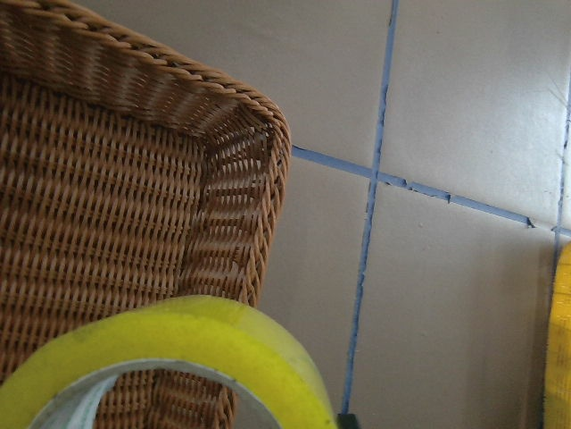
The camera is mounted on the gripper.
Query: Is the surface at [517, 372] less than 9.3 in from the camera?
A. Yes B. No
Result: B
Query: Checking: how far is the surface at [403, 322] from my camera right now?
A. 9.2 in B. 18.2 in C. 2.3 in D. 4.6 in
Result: B
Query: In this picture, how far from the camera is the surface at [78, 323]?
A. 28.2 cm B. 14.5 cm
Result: A
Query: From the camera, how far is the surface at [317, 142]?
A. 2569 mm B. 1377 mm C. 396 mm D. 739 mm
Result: C
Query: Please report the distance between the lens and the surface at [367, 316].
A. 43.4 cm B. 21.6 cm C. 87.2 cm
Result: A
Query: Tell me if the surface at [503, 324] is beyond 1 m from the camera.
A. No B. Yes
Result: A
